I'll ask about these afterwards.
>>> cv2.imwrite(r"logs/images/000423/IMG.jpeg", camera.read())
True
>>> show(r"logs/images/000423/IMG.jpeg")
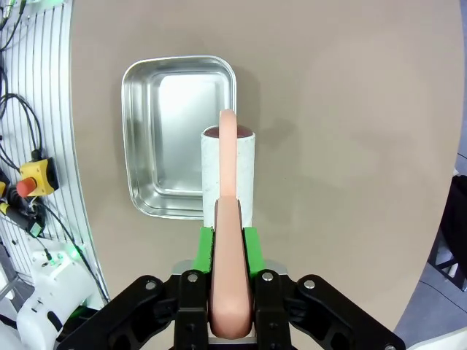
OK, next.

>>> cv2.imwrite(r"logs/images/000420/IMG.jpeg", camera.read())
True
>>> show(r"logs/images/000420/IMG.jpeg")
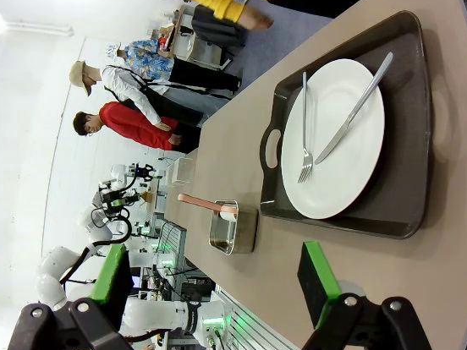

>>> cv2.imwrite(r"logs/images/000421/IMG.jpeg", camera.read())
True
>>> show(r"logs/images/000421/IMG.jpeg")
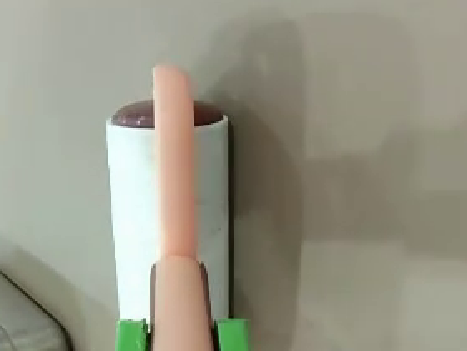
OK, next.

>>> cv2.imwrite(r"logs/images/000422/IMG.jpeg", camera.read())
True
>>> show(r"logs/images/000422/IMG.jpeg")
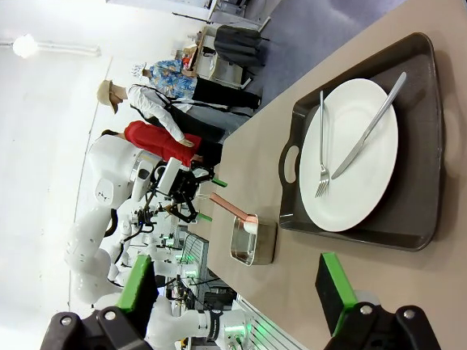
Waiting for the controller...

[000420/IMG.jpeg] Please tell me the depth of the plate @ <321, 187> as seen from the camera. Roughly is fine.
Its depth is about 0.48 meters.
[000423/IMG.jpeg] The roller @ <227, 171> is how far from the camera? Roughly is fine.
About 0.16 meters from the camera.
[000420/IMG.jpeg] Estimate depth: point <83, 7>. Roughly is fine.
Its depth is about 3.51 meters.
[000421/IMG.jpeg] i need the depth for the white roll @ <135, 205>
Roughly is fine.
Its depth is about 0.20 meters.
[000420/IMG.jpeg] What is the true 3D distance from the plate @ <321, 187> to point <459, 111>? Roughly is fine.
roughly 0.25 meters
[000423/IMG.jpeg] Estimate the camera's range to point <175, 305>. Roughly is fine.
Around 0.10 meters.
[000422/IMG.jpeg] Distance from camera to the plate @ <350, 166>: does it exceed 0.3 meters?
Yes
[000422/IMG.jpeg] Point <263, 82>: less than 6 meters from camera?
Yes
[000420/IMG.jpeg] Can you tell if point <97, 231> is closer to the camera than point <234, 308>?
No
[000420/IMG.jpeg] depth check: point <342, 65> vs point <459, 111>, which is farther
Point <342, 65> is deeper.
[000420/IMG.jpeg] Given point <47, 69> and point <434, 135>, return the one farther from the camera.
Point <47, 69> is the farther one.
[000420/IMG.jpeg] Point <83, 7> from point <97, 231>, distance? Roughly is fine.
About 3.78 meters apart.
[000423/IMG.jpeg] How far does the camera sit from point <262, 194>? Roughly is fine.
About 0.35 meters from the camera.
